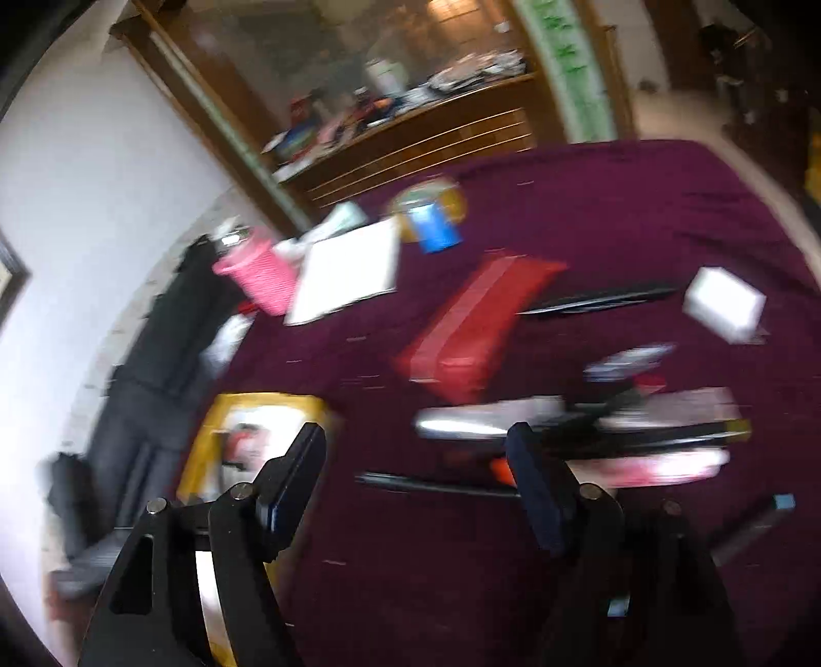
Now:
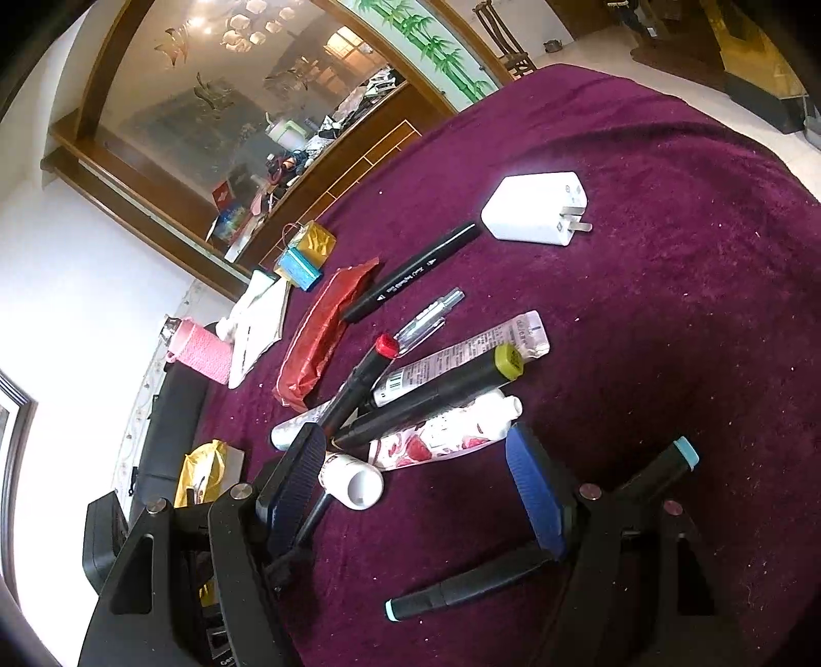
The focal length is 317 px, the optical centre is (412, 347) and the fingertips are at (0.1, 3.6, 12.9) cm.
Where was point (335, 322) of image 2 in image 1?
[513, 314]
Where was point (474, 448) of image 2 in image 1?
[684, 481]
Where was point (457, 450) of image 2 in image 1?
[677, 481]
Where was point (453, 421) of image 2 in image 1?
[678, 459]
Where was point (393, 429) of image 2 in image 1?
[623, 454]
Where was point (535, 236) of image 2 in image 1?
[716, 323]
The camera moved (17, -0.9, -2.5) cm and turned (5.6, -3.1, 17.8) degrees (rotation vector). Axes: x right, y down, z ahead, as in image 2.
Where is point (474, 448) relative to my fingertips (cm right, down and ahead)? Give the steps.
Match in image 1: (684, 481)
Lens distortion: too large to triangulate
Depth by eye ≈ 14.0 cm
Right of the camera ≈ 2.9 cm
Down from the camera ≈ 4.7 cm
From the fingertips = (right, down, depth) − fingertips = (2.9, 4.7, 14.0) − (0.1, 3.6, 12.9) = (2.8, 1.1, 1.1) cm
Would closing now pinch that exact spot? maybe
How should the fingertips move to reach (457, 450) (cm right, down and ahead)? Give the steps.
Match in image 1: (677, 481)
Lens distortion: too large to triangulate
Depth by eye ≈ 14.2 cm
Right of the camera ≈ 2.1 cm
Down from the camera ≈ 4.9 cm
From the fingertips = (right, down, depth) − fingertips = (2.1, 4.9, 14.2) − (0.1, 3.6, 12.9) = (2.0, 1.3, 1.3) cm
Would closing now pinch that exact spot? maybe
